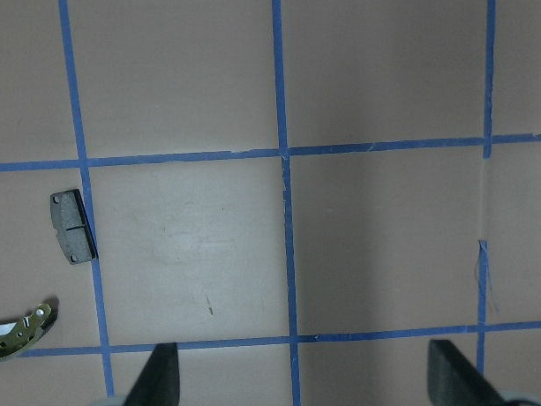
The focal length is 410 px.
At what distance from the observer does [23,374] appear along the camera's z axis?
528 millimetres

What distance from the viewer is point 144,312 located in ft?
1.697

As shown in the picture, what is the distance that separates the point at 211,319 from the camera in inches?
20.47

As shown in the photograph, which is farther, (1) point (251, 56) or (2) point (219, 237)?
(2) point (219, 237)

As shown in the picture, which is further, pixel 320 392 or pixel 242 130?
pixel 320 392

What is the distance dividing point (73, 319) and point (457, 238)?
49.2 cm

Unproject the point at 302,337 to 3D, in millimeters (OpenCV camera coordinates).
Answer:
(41, 173, 525)

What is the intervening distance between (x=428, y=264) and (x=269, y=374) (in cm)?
24.8

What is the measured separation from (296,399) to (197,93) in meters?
0.408

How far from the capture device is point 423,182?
49.6 centimetres

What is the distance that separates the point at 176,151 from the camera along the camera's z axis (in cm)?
48.6

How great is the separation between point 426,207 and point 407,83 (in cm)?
15.0

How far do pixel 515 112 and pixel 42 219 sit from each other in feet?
1.907

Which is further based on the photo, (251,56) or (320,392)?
(320,392)

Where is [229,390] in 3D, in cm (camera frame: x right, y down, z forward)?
(-5.3, 24.6, 53.6)

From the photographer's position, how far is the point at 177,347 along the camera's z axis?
0.525 meters

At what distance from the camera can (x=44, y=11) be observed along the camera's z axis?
458 millimetres

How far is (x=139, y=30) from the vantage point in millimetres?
463

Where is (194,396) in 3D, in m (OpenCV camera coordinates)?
(-0.100, 0.254, 0.537)

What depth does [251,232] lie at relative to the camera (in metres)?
0.503

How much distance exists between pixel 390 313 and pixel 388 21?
352 millimetres
